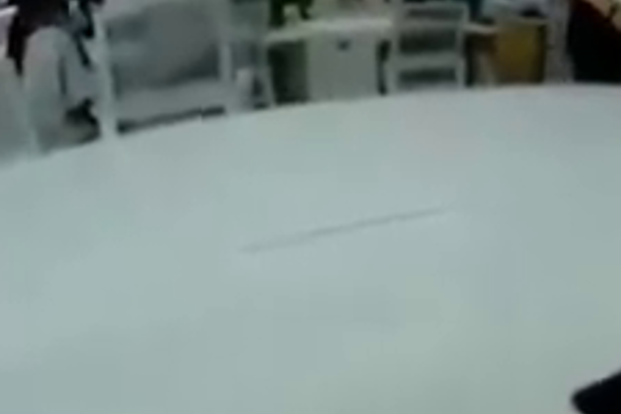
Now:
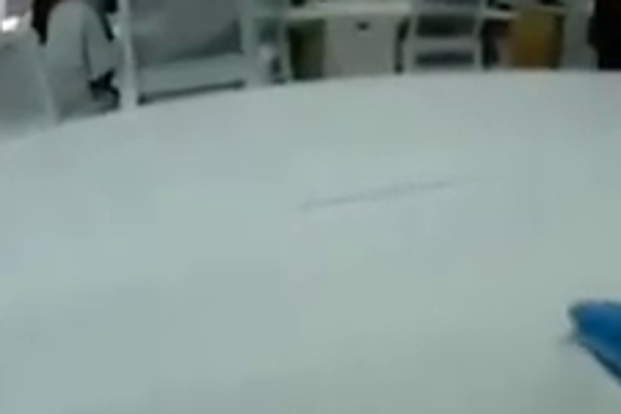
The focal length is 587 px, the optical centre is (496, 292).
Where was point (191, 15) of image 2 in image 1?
[169, 40]
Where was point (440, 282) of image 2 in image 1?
[409, 324]
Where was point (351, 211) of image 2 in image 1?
[320, 246]
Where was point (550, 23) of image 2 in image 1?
[533, 36]
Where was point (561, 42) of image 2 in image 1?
[544, 55]
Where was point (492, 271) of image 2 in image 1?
[465, 309]
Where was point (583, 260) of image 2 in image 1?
[562, 293]
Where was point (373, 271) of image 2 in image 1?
[340, 314]
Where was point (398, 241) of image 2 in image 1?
[367, 279]
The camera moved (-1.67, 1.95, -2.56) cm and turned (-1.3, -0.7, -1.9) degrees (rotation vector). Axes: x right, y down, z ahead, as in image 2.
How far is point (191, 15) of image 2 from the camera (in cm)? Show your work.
Same point in image 1: (169, 40)
Lens distortion: too large to triangulate
Depth by eye ≈ 156.5 cm
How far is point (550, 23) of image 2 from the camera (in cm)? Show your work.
Same point in image 1: (533, 36)
Lens distortion: too large to triangulate
Depth by eye ≈ 415.6 cm
